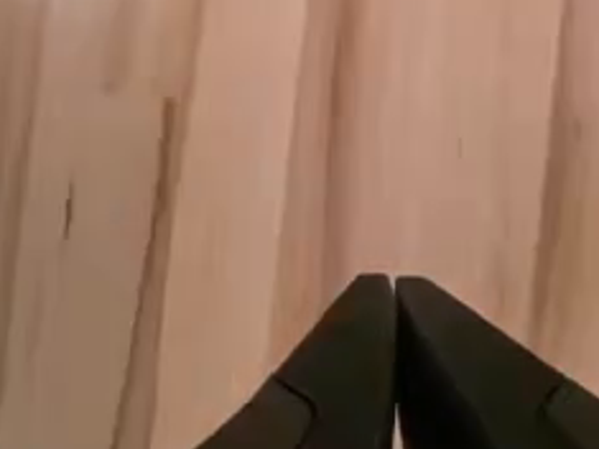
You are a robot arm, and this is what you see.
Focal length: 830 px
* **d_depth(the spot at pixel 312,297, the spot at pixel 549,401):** 240 millimetres
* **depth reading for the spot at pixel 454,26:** 293 millimetres
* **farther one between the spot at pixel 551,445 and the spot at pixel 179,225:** the spot at pixel 179,225
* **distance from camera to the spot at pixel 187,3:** 323 millimetres
